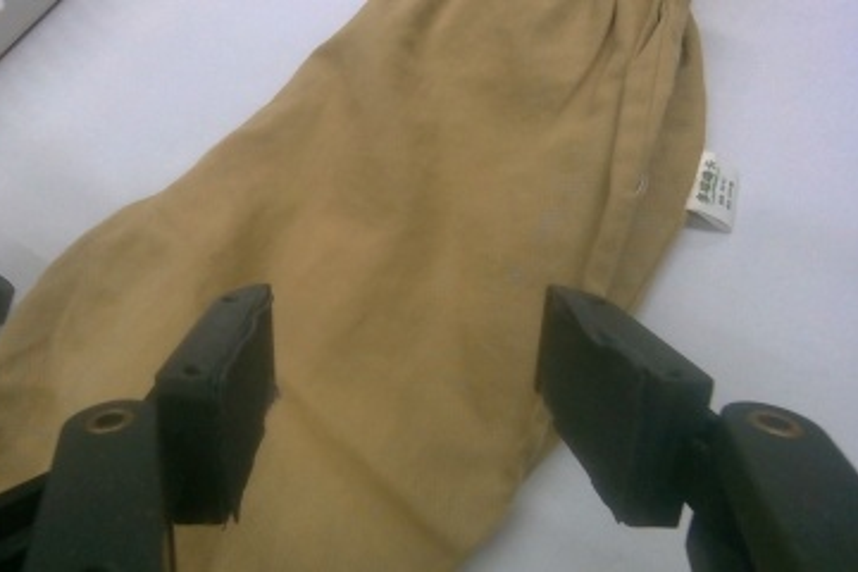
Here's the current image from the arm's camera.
Operator: Which edge of the photo, left or right, is the small white label at (716, 189) nearer to?
Robot: right
Operator: Suppose a toy car drives from the small white label at (716, 189) straight to the photo's left side. Does it have to cross the middle of the photo?
Robot: yes
